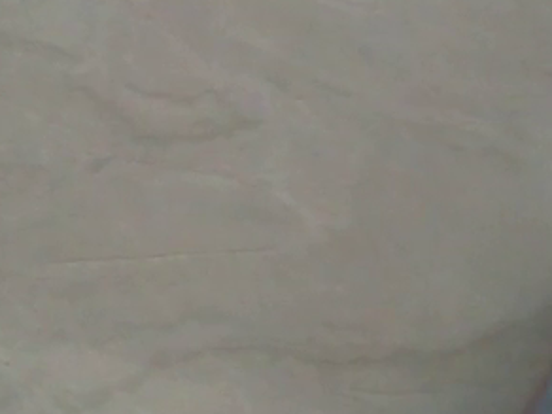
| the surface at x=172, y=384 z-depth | 311 mm |
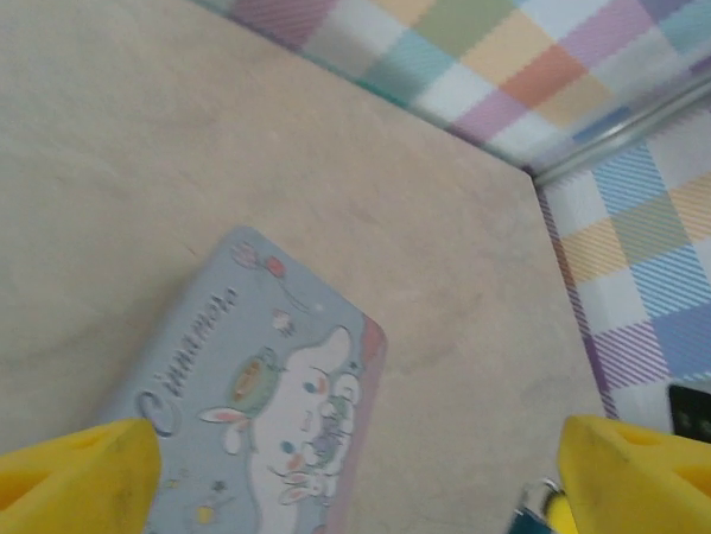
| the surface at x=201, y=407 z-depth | 217 mm |
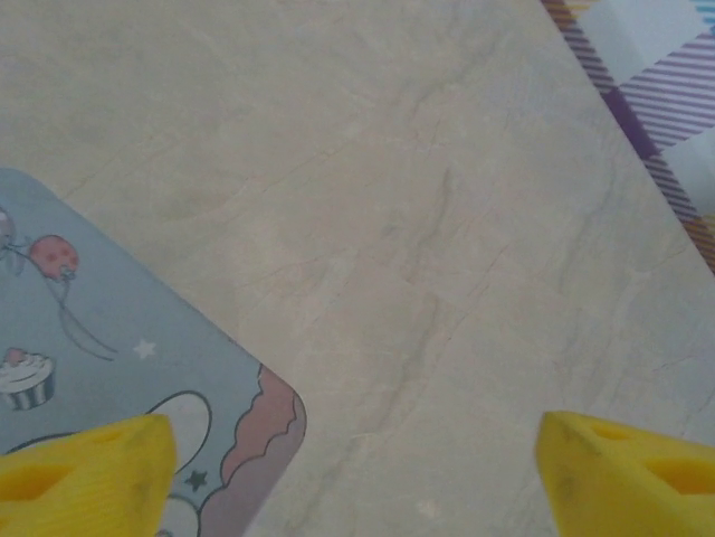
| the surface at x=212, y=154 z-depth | 237 mm |
